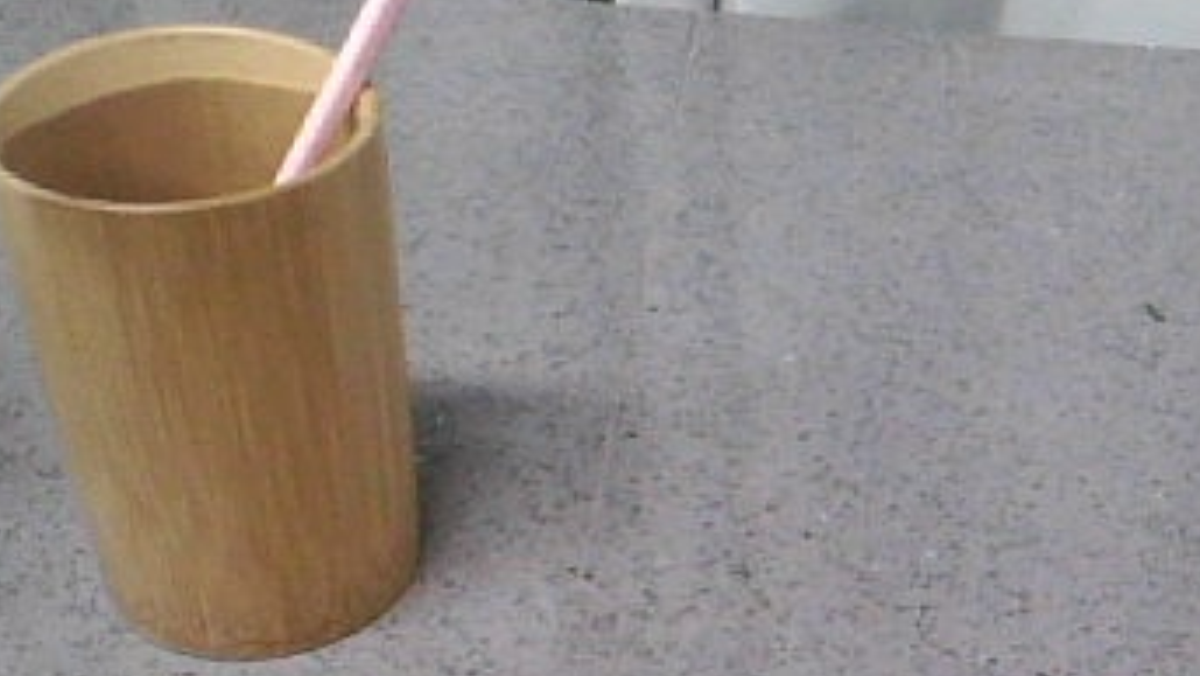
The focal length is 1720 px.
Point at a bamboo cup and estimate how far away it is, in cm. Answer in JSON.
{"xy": [215, 306], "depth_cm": 34.8}
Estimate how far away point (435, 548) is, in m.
0.454
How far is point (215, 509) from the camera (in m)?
0.385
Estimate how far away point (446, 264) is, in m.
0.553
